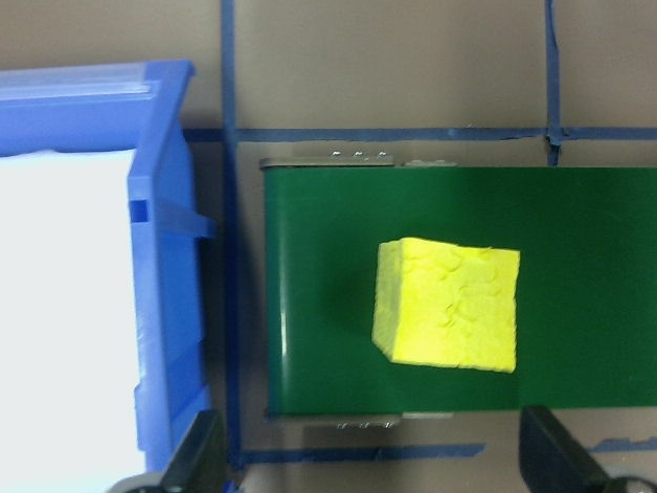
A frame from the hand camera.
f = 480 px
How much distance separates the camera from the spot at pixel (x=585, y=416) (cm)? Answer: 36.1 cm
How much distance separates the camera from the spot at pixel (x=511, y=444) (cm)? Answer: 36.0 cm
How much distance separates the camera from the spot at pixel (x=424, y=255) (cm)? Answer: 24.4 cm
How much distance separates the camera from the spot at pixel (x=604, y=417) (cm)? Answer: 36.1 cm
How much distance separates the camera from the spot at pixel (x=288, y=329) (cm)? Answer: 29.0 cm
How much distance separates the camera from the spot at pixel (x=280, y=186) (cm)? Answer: 28.8 cm
